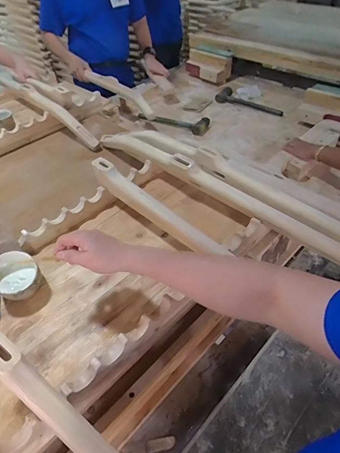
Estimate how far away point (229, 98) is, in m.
1.418
